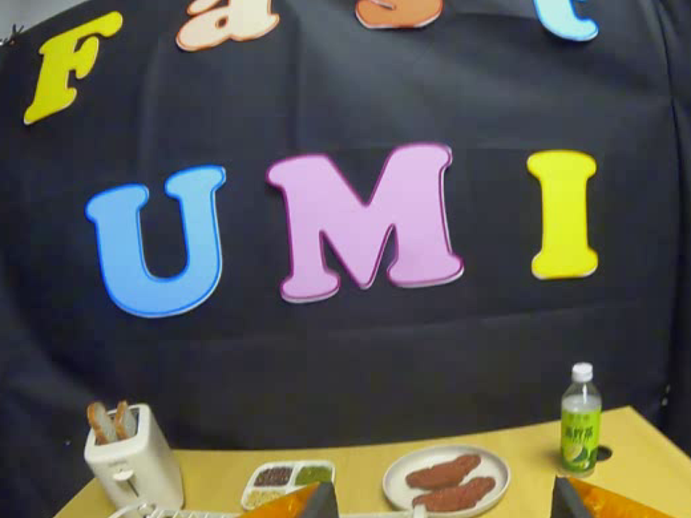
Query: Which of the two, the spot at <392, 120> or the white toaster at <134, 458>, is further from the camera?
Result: the spot at <392, 120>
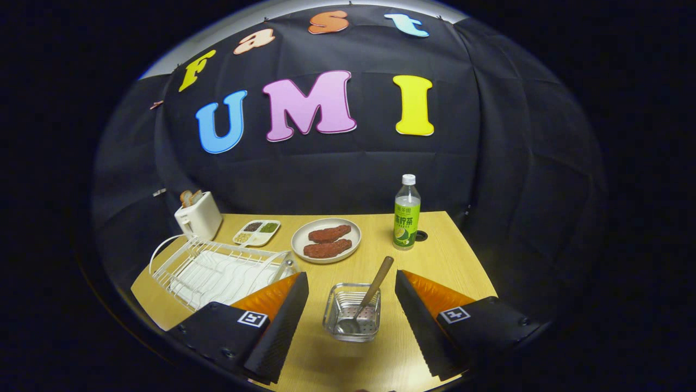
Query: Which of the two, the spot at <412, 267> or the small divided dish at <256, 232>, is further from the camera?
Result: the small divided dish at <256, 232>
